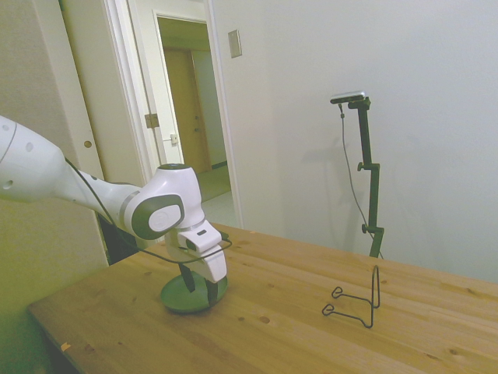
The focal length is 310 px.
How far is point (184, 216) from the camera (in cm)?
62.0
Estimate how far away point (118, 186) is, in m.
0.641
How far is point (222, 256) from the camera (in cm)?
66.0
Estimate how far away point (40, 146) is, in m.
0.426
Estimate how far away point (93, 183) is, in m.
0.598
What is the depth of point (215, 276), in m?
0.650
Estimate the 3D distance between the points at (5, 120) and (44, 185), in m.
0.098
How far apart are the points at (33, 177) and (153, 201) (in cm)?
19.8
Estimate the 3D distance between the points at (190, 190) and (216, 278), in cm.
19.6
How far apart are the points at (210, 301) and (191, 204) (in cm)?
24.9
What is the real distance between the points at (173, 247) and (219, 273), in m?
0.161
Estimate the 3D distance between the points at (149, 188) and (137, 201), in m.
0.036
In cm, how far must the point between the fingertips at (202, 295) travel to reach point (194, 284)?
4.3
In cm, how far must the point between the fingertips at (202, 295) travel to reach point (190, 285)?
4.4
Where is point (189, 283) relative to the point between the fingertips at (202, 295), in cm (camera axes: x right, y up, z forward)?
-3.6, 2.7, 1.5
